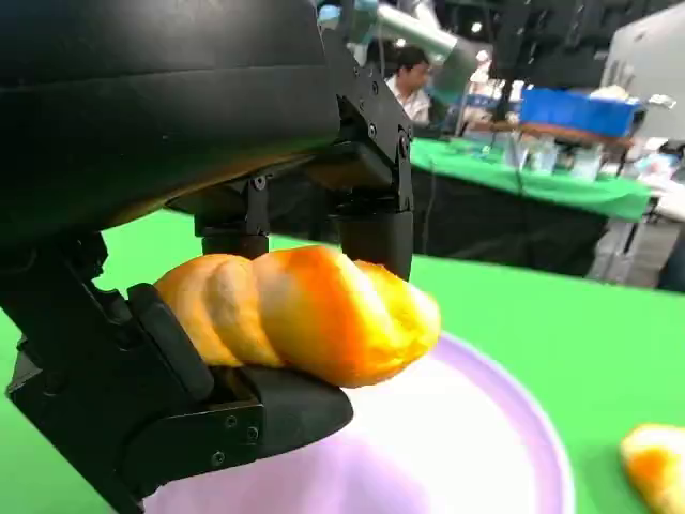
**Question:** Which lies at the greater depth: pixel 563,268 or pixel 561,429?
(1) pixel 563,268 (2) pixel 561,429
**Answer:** 1

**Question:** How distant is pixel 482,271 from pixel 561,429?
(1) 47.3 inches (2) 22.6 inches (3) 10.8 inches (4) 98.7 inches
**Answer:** 3

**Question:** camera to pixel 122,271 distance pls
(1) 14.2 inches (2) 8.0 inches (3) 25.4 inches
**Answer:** 1

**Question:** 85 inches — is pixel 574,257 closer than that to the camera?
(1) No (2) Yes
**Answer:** 2

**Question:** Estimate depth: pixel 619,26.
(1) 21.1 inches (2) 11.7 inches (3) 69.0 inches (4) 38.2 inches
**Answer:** 3

